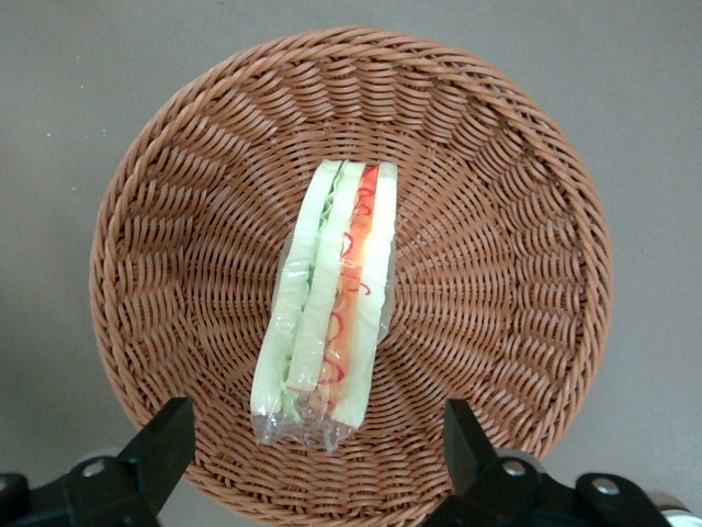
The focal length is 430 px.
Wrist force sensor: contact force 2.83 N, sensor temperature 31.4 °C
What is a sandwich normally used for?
Eating as a snack or meal
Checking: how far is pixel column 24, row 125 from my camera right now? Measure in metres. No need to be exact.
Approximately 0.28 m.
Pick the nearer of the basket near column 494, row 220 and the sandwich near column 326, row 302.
The sandwich.
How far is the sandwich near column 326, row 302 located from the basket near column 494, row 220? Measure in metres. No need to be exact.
Approximately 0.14 m.
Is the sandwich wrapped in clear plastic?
Yes, it is in a clear plastic wrapper.
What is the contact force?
The contact force is 2.83 N.
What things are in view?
A wrapped sandwich, a round wicker basket, black gripper fingers, a grey surface
